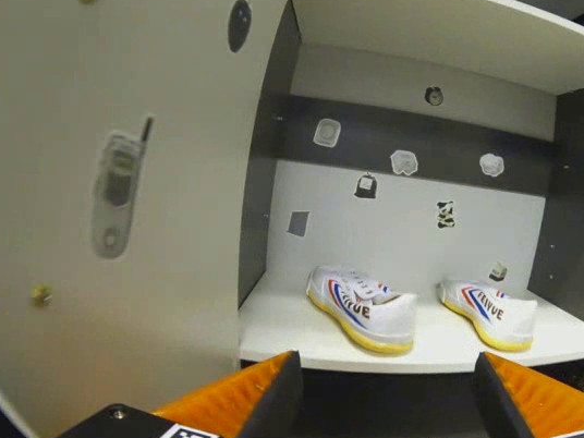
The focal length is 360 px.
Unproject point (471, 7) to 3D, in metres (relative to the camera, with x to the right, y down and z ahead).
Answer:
(0.186, -0.282, 0.292)

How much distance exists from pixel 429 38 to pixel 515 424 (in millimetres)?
522

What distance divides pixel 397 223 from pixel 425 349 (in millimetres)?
284

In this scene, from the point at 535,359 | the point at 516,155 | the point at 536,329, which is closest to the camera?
the point at 535,359

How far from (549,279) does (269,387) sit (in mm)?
554

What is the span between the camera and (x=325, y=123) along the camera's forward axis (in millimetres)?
541

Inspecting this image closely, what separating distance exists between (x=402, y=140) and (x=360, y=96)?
4.30 inches

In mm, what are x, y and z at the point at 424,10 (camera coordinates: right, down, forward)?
(143, -296, 336)

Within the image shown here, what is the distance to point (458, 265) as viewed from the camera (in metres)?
0.558

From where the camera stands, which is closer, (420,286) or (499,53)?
(499,53)

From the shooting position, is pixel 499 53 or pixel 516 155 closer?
pixel 499 53

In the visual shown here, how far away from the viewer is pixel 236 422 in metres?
0.096

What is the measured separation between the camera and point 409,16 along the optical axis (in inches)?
14.32

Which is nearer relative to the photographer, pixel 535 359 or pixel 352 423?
pixel 535 359

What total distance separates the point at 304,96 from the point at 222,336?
43.4 centimetres

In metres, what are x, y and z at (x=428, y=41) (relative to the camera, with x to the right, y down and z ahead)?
(0.185, -0.301, 0.425)

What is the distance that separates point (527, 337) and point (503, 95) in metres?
0.468

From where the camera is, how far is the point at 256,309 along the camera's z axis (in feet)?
1.377

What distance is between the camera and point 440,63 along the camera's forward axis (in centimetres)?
49.7

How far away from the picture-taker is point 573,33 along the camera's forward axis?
0.250 meters

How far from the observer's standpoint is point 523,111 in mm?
489

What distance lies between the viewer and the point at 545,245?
486mm

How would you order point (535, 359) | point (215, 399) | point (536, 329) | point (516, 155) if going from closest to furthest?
point (215, 399), point (535, 359), point (536, 329), point (516, 155)
